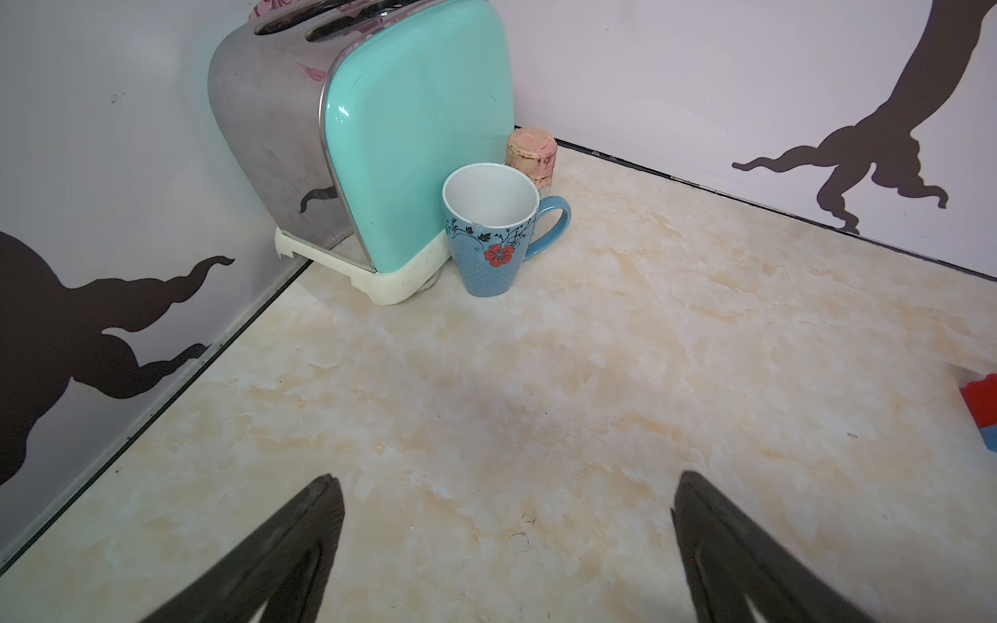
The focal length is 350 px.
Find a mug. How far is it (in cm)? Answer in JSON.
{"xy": [490, 231], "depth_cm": 27.5}
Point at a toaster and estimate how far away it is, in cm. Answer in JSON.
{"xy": [377, 134], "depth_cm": 25.1}
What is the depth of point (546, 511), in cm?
25.6
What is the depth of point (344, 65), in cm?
23.2
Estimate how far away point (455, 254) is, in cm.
31.3
